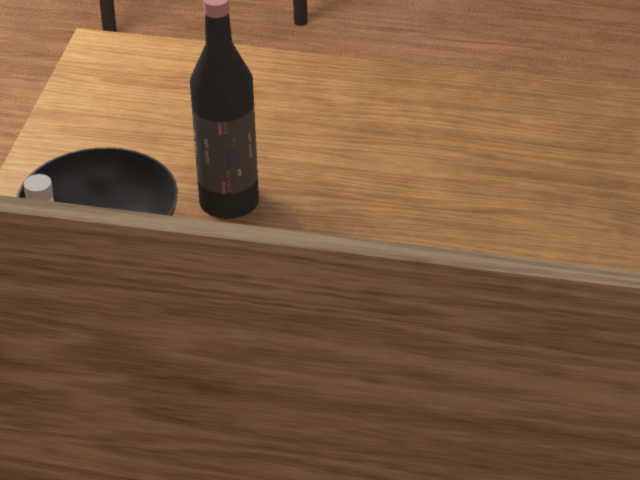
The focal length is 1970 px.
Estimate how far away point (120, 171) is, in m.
2.471
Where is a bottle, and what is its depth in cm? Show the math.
Pixel: (224, 121)
Edges: (192, 110), (254, 107)
Size in pixels = sqrt((254 - 192)^2 + (110 - 107)^2) = 62 px
Actual size ≈ 7.5 cm
Depth = focal length * actual size / size in pixels = 1970 * 7.5 / 62 = 238.3 cm
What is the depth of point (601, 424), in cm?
162.3
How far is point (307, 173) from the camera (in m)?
2.523
